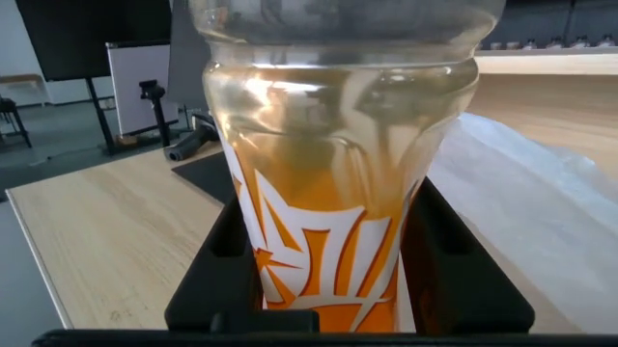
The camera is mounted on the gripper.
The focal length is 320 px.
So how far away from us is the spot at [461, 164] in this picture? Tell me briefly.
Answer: 20.0 cm or so.
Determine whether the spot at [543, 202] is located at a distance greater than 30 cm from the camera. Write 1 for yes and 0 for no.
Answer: 0
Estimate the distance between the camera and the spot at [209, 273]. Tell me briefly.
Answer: 7.7 cm or so.
